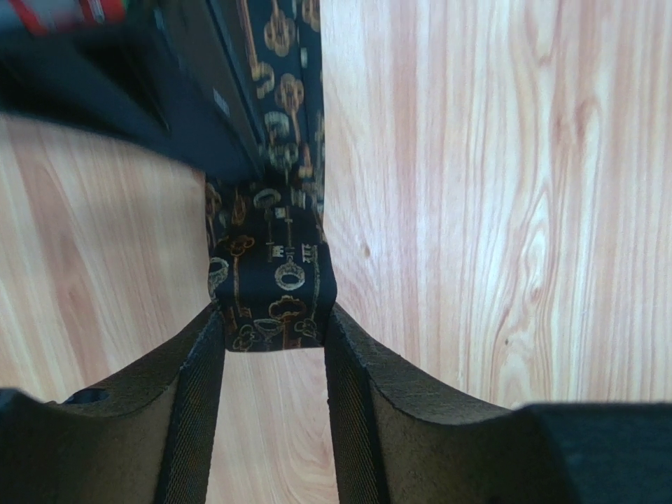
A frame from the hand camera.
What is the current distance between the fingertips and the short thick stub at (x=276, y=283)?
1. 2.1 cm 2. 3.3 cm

1. 2.1 cm

